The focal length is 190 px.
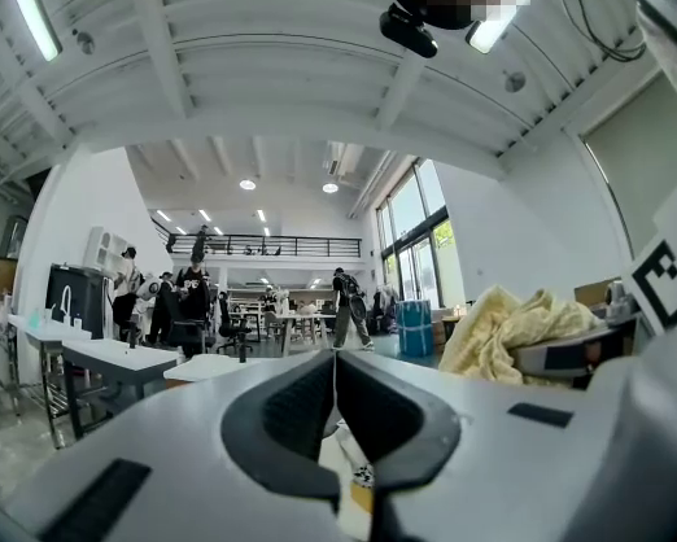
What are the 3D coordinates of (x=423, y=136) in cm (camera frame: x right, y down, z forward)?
(97.6, -150.0, 181.5)

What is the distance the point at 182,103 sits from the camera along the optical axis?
1091mm

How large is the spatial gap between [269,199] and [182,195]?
3.61 metres

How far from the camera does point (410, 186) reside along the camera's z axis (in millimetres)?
5356

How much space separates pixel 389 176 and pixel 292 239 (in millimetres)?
4131

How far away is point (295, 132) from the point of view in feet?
5.20

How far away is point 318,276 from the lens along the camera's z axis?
299.37 inches

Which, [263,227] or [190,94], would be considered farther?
[263,227]

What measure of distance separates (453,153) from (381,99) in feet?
3.54

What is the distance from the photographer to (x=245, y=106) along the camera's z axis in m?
1.40

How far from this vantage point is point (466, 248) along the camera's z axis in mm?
3077

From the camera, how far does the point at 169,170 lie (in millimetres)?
5400

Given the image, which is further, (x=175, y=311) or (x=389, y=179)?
(x=389, y=179)

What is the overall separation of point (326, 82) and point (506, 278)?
331.9 centimetres

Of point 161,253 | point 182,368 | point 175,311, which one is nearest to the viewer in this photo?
point 182,368

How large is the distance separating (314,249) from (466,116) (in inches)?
246.98

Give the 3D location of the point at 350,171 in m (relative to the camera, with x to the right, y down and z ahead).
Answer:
(0.463, -3.594, 6.530)

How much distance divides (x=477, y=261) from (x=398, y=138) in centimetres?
237.7

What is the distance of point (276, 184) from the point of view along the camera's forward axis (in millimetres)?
7091

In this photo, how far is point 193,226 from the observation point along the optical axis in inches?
264.13

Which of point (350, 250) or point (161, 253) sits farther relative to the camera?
point (350, 250)

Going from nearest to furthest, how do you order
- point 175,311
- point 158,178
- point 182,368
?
1. point 182,368
2. point 175,311
3. point 158,178

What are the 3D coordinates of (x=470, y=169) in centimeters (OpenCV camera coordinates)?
(176.8, -132.0, 211.4)
